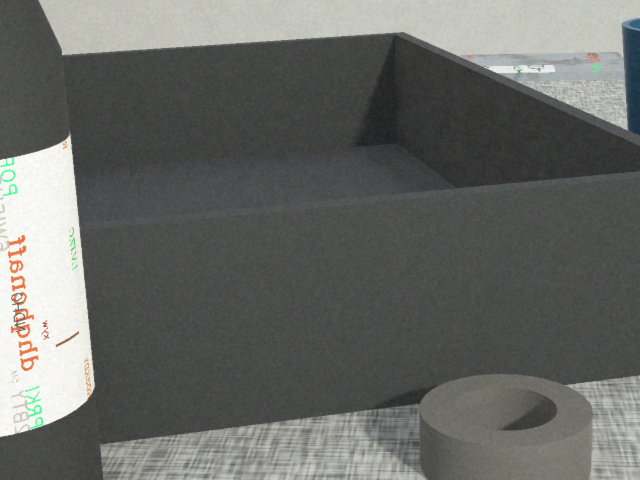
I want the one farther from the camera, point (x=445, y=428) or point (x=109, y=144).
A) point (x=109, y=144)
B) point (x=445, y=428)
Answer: A)
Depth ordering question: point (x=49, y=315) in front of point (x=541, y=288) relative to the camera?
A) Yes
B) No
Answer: A)
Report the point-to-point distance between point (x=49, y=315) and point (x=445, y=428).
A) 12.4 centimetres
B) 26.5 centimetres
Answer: A)
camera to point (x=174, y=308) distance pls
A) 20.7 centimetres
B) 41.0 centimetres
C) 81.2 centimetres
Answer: B)
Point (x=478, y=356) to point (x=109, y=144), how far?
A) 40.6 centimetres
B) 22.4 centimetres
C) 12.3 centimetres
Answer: A)
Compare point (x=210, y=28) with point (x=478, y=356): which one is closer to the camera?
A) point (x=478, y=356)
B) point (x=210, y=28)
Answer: A)
